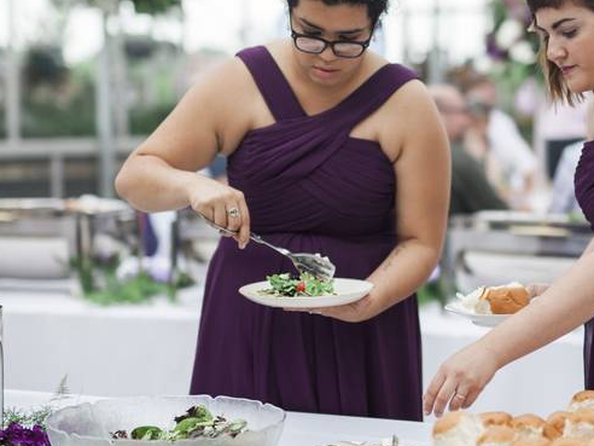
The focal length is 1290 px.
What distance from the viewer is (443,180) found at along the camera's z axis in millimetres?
2241

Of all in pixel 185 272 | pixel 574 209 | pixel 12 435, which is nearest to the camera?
pixel 12 435

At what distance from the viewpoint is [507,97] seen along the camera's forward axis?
12051 millimetres

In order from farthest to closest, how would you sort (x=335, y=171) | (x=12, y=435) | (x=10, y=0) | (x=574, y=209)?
(x=10, y=0) → (x=574, y=209) → (x=335, y=171) → (x=12, y=435)

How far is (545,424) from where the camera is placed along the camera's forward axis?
4.75ft

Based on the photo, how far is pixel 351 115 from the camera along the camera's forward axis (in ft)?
7.29

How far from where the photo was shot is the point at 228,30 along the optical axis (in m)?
9.94

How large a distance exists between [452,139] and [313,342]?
2.63 metres

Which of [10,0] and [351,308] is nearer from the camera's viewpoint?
[351,308]

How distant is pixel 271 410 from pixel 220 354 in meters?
0.58

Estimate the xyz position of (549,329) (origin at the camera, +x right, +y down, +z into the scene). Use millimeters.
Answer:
(328, 138, 1663)

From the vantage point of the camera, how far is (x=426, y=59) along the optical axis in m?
11.0

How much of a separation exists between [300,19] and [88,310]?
1642 millimetres

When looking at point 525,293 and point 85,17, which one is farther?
point 85,17

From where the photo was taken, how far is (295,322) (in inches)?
88.4

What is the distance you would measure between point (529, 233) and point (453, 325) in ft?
1.03

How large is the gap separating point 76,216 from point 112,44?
6179 mm

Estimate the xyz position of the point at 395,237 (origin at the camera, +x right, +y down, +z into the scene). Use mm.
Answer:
(176, 26, 2299)

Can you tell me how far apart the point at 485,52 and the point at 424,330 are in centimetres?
365

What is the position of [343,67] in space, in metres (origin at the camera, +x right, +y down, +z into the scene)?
(0.08, -0.26, 2.15)

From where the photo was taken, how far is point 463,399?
1566mm

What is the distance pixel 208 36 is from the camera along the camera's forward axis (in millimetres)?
9875
